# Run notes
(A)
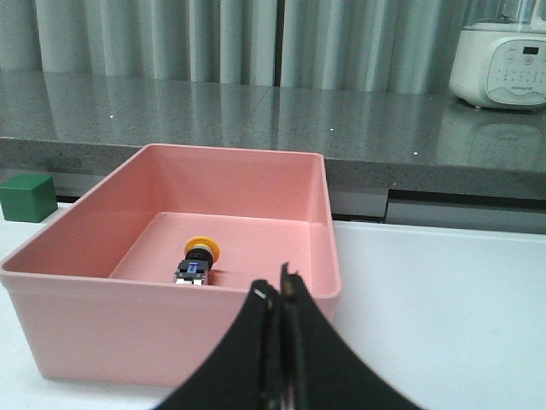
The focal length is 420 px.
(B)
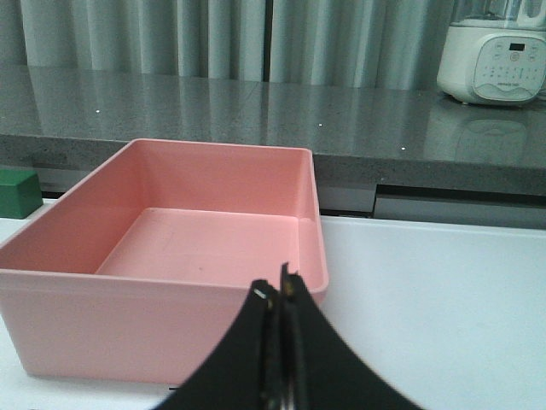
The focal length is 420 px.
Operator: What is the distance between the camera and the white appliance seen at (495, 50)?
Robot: Depth: 829 mm.
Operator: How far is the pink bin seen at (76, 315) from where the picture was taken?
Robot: About 293 mm from the camera.
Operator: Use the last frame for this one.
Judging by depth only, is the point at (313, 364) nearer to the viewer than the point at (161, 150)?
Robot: Yes.
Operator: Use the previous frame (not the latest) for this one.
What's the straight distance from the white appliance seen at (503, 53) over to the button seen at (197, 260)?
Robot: Estimated: 746 mm.
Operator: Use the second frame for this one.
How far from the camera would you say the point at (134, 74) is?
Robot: Somewhere near 1098 mm.
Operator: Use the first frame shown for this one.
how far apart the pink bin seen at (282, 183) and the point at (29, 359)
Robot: Close to 345 mm.
